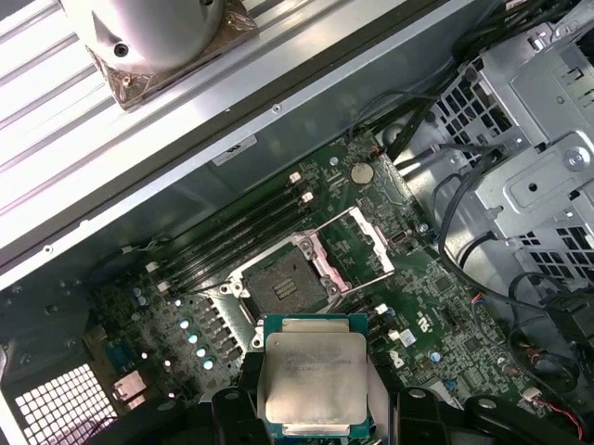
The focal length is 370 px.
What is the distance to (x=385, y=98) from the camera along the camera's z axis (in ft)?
1.041

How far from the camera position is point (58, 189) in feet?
1.189

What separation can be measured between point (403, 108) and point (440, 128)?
0.133ft

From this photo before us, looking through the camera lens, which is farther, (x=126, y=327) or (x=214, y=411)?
(x=126, y=327)

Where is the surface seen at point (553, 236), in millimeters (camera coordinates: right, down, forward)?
(206, 8, 290)

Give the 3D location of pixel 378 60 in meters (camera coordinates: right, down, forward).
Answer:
(0.046, -0.091, 0.201)

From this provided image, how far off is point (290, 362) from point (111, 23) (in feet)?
1.027

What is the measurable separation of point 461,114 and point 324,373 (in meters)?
0.256

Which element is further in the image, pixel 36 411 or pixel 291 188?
pixel 291 188

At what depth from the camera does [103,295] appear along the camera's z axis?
0.333 meters

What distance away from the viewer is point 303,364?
155mm

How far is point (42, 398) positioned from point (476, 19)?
1.289 ft

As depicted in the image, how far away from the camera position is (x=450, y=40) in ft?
0.887

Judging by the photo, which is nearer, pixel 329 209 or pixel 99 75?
pixel 329 209

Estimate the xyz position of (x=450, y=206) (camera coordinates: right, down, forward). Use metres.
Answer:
(0.119, -0.016, 0.279)

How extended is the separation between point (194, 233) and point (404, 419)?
10.65 inches

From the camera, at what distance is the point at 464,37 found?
0.274m

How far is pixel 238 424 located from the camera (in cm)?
9.6

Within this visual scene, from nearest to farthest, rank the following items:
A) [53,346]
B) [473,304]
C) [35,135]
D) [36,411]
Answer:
1. [36,411]
2. [53,346]
3. [473,304]
4. [35,135]

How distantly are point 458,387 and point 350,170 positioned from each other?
8.46 inches

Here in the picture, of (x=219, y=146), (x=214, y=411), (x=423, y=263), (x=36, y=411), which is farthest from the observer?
(x=423, y=263)

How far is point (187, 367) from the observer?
0.327 m

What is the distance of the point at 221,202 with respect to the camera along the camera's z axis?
1.044 feet
